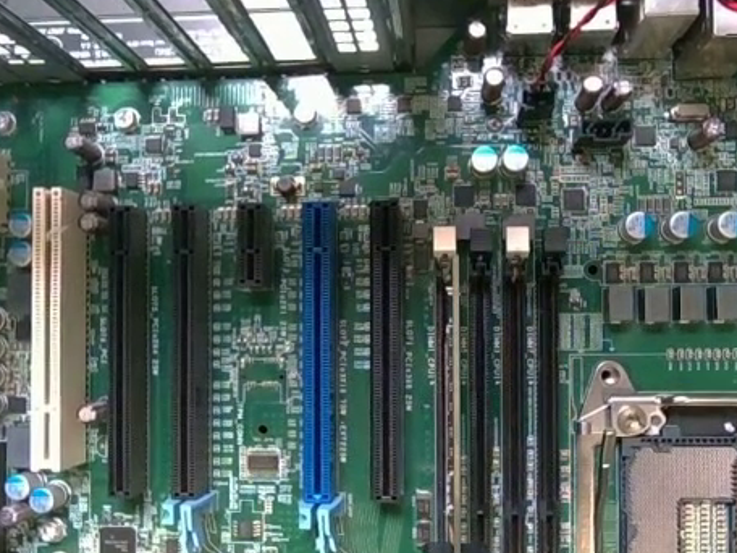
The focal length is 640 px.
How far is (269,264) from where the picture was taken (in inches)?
7.94

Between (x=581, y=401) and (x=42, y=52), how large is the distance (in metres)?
0.192

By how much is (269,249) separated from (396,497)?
0.280 feet

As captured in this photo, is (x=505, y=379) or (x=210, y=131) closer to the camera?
(x=505, y=379)

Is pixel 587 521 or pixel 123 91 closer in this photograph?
pixel 587 521

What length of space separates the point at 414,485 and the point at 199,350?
0.261ft

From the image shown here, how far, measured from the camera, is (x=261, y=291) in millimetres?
204

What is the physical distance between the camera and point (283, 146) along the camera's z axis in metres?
0.208

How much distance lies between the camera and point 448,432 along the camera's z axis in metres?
0.191

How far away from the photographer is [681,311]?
0.182 meters

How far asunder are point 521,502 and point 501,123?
11.7 cm

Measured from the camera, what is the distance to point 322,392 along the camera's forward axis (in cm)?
19.2

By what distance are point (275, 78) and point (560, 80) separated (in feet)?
0.294

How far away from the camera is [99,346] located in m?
0.207

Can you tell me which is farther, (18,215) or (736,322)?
(18,215)

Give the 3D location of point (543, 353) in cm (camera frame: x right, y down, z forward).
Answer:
(5.3, 2.3, 18.9)

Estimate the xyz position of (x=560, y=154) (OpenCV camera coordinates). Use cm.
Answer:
(5.9, -3.8, 19.6)

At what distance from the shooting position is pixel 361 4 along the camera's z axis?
166mm

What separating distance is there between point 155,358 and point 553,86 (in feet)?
0.477

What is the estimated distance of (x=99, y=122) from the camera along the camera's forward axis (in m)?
0.216

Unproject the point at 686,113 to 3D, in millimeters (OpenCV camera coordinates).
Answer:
(97, -49, 191)
